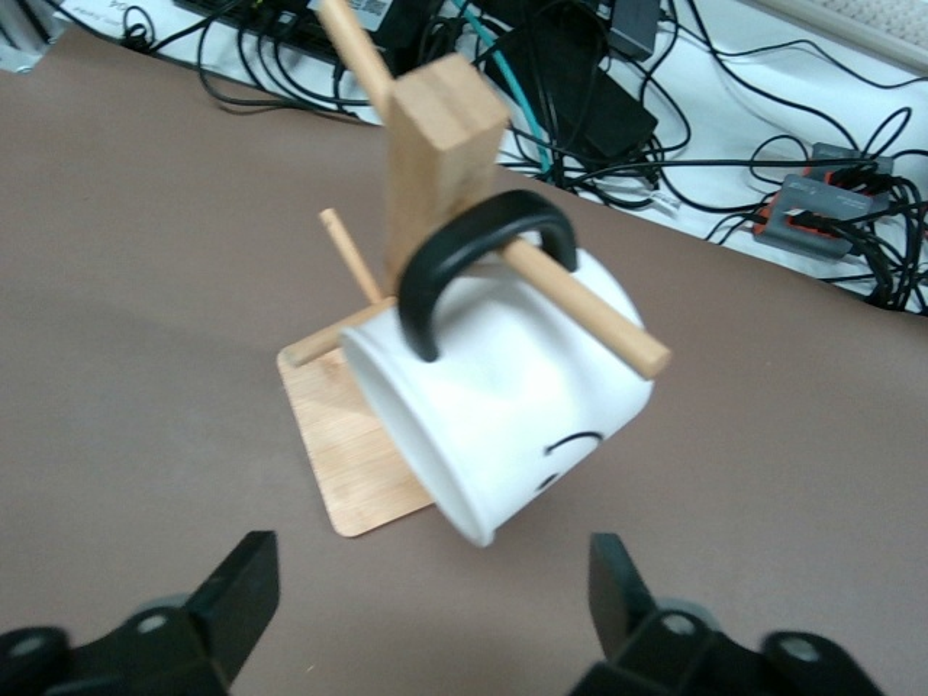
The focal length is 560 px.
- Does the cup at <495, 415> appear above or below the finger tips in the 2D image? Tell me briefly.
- The cup at <495, 415> appears above the finger tips in the 2D image.
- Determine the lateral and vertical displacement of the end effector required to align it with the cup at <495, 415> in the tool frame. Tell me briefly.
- Roughly 0.019 meters right and 0.040 meters up.
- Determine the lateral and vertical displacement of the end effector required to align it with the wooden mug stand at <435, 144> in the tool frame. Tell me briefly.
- Roughly 0.002 meters right and 0.118 meters up.
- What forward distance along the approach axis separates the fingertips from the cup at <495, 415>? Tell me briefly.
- Approximately 0.024 meters.
